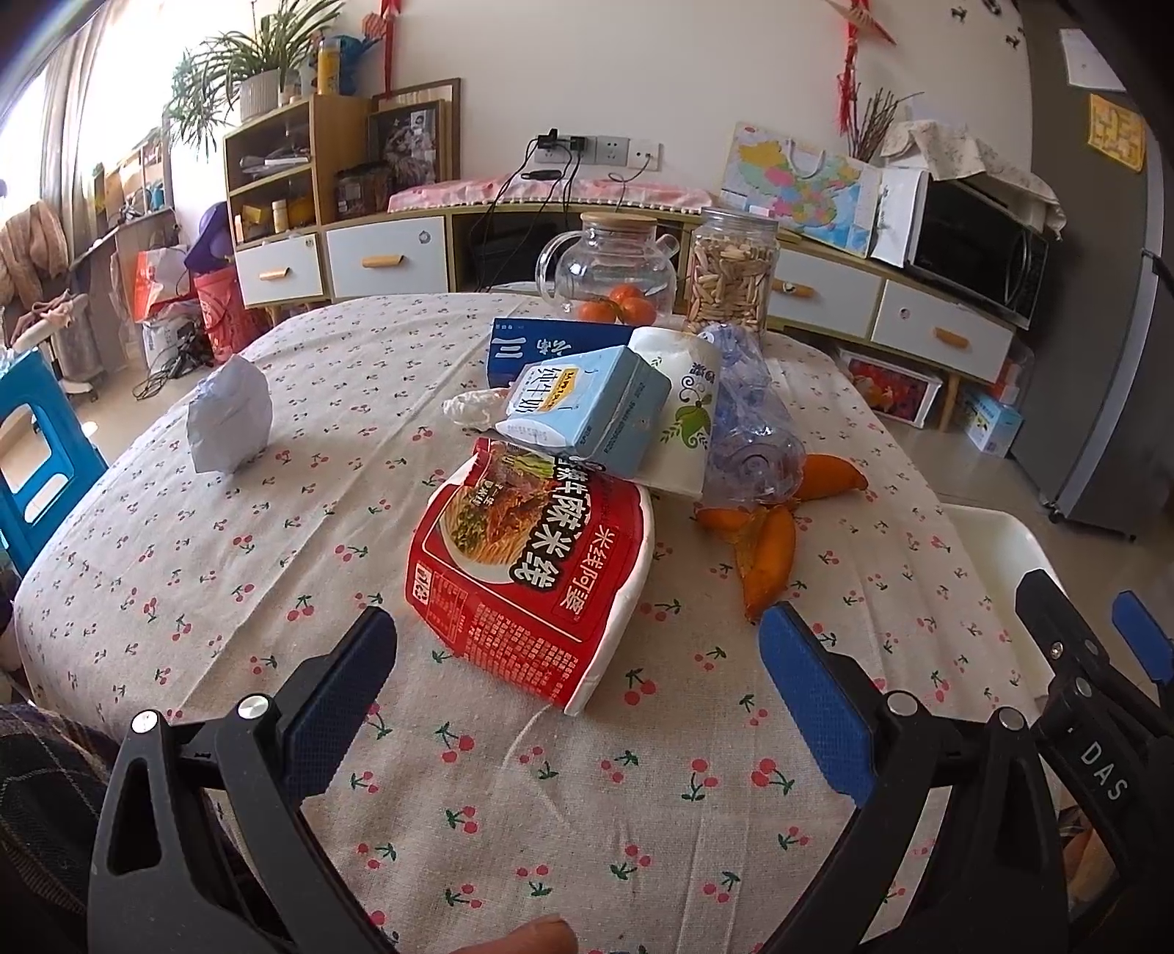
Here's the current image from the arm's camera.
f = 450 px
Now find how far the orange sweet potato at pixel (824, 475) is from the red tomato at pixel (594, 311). Straight-line distance, the red tomato at pixel (594, 311) to the orange sweet potato at pixel (824, 475): 30.1 centimeters.
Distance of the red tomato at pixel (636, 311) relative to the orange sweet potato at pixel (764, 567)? As the crow flies, the orange sweet potato at pixel (764, 567) to the red tomato at pixel (636, 311) is 34.9 centimeters.
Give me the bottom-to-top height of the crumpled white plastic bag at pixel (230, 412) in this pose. As it sits, the crumpled white plastic bag at pixel (230, 412) is 6.4 centimeters tall.
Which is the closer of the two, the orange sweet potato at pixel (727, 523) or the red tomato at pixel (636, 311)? In the depth comparison of the orange sweet potato at pixel (727, 523) and the red tomato at pixel (636, 311), the closer one is the orange sweet potato.
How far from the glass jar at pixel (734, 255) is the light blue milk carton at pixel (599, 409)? The glass jar at pixel (734, 255) lies at a distance from the light blue milk carton at pixel (599, 409) of about 31.7 centimeters.
